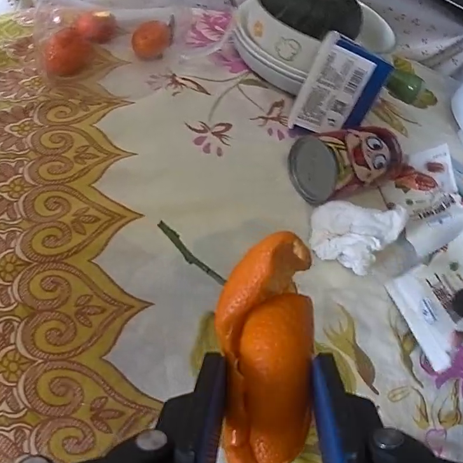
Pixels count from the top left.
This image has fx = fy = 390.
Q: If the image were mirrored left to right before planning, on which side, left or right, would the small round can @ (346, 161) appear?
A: Left
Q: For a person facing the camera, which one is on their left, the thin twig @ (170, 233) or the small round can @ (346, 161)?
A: The small round can
